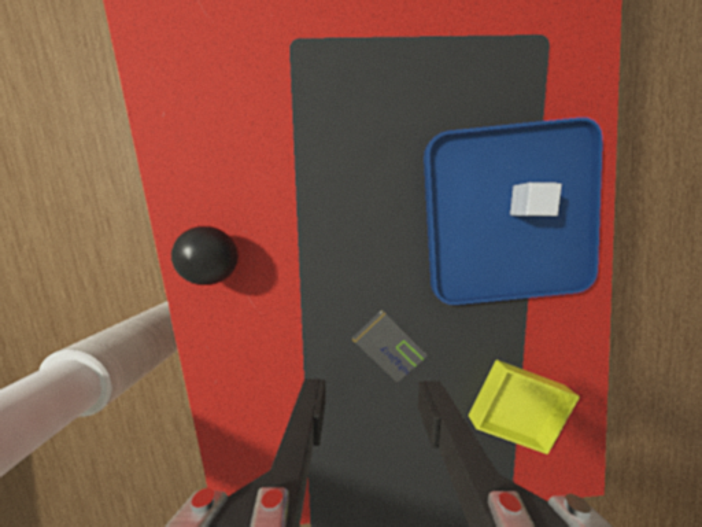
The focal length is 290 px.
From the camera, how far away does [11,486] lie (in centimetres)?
131.1

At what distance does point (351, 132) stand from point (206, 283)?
9.11 inches

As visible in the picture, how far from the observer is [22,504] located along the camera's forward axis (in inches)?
52.21

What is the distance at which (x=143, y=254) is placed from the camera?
1.148 metres

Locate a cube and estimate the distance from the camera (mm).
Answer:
[535,199], 308 mm

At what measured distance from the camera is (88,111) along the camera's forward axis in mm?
1064

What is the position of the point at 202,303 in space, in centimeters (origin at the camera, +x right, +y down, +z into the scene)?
(-18.7, 5.1, 36.4)

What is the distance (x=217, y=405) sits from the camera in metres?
0.386

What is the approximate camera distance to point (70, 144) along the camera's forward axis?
108.2 centimetres

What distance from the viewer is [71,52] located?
3.390ft

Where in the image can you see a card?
[390,346]

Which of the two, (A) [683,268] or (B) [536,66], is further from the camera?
(A) [683,268]

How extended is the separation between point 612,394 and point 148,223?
6.745 ft

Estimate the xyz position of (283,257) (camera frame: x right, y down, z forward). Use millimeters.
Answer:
(-83, -8, 355)

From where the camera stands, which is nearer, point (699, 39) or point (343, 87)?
point (343, 87)

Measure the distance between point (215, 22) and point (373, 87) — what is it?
0.604 feet

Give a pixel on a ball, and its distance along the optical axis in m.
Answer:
(204,255), 0.291 m

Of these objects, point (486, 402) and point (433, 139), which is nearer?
point (433, 139)

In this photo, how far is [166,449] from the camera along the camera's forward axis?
4.216 ft

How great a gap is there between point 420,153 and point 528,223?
0.154 meters

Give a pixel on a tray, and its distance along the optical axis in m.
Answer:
(484, 225), 0.345 m
